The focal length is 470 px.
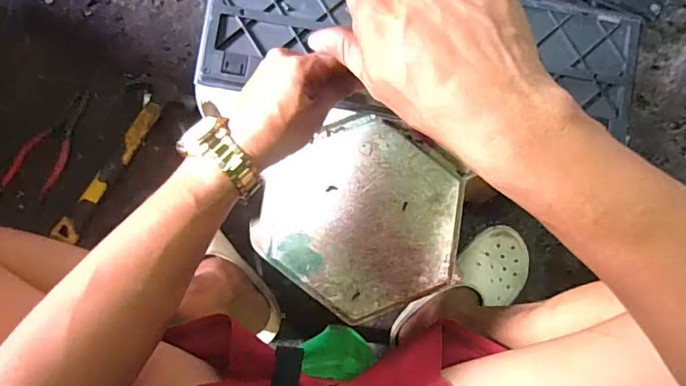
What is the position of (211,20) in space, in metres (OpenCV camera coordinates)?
(-0.130, -0.170, 0.464)

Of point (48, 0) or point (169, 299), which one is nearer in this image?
point (169, 299)

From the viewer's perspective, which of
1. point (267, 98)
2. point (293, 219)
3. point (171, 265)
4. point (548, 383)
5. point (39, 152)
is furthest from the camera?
point (39, 152)

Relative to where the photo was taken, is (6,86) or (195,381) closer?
(195,381)

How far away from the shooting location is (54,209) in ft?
2.224

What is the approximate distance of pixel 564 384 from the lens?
1.305 ft

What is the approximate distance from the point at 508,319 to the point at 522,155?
36.0cm

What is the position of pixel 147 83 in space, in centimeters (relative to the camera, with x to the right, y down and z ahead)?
(-29.8, -16.7, 71.4)

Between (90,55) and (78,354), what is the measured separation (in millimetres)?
566

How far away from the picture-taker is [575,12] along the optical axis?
49.5 centimetres

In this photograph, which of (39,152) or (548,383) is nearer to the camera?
(548,383)

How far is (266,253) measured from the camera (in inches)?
19.25

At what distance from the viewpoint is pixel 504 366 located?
44.9 cm

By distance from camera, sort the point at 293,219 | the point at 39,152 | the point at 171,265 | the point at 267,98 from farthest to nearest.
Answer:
the point at 39,152, the point at 293,219, the point at 267,98, the point at 171,265

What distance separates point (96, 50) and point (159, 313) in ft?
1.788

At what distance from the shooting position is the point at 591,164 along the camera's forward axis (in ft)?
0.737

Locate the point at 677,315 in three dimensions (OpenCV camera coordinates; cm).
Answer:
(16.2, 5.9, 22.7)

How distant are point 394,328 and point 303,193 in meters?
0.319

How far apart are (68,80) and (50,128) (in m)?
0.076

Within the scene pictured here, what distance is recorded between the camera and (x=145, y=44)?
719mm

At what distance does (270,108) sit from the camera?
1.194 ft

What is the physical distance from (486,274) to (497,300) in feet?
0.147

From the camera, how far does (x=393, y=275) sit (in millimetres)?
486
